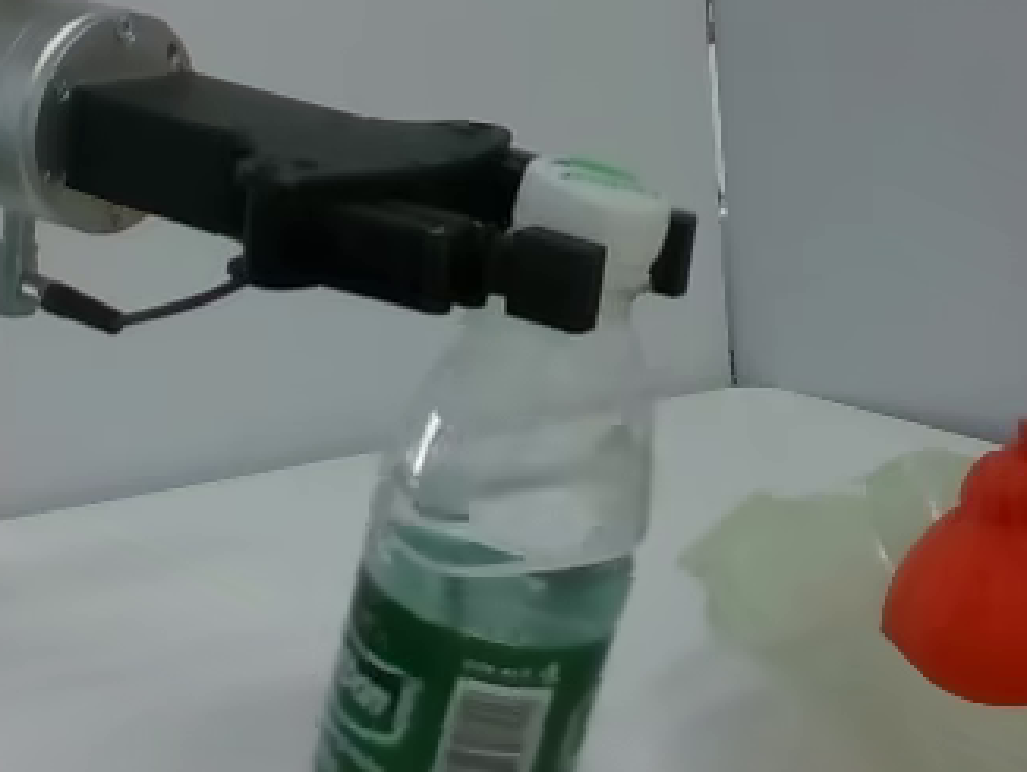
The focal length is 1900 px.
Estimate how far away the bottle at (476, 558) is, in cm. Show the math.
Physical size: about 5.8 cm
Edge pixels: (371, 531), (624, 597)
Size in the image = sqrt((624 - 371)^2 + (597 - 531)^2) = 261 px
Distance = focal length * physical size / size in the image = 1900 * 5.8 / 261 = 42.2 cm
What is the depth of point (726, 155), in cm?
103.3
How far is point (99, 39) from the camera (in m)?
0.445
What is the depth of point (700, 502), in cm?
81.0
